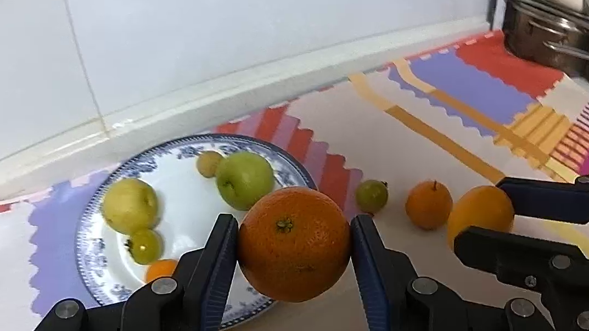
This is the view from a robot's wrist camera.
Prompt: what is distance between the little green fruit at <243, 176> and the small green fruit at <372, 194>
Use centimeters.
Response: Just about 10.4 centimetres.

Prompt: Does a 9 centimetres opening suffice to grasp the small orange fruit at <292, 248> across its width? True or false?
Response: True

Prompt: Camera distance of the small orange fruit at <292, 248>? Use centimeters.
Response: Estimated at 10.2 centimetres.

